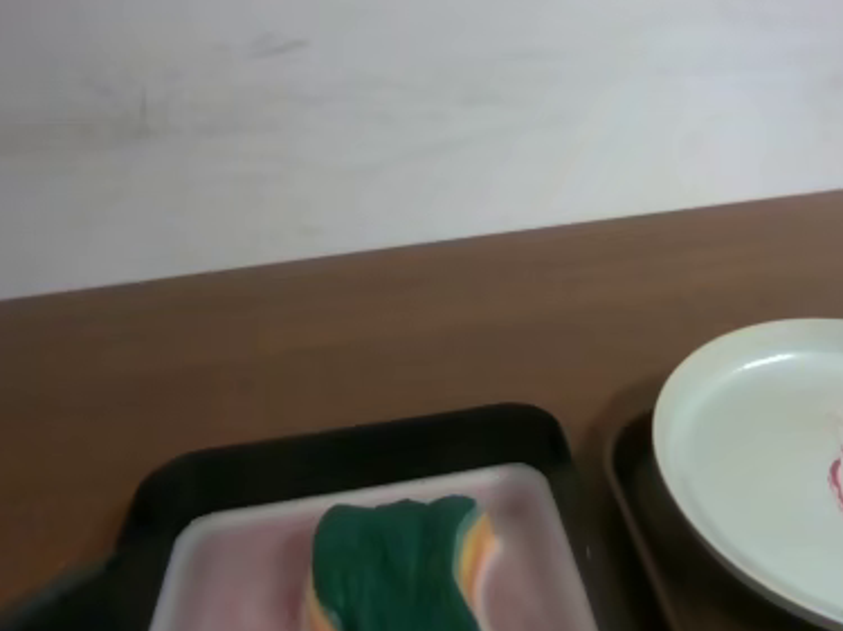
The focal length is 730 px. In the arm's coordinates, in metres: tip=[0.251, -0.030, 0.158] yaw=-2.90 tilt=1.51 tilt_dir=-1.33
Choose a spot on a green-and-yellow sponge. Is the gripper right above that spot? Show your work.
Green-and-yellow sponge: pixel (410, 614)
Going straight down, the gripper lands: below the picture
Error right in the picture ≈ -0.041 m
Error up in the picture ≈ 0.108 m
Picture right, in the arm's axes = (cos(yaw), sin(yaw)) = (cos(-2.90), sin(-2.90)) = (-0.971, -0.239)
Picture up, in the arm's axes = (-sin(yaw), cos(yaw)) = (0.239, -0.971)
Move = error right × picture right + error up × picture up = -0.041 × (-0.971, -0.239) + 0.108 × (0.239, -0.971) = (0.066, -0.095) m
Target = tip + move = (0.251, -0.030) + (0.066, -0.095) = (0.317, -0.125) m
Length of the move = √(0.066² + (-0.095)²) = 0.116 m
Lined up (within 0.02 m)? 0.116 ≥ 0.02, so no
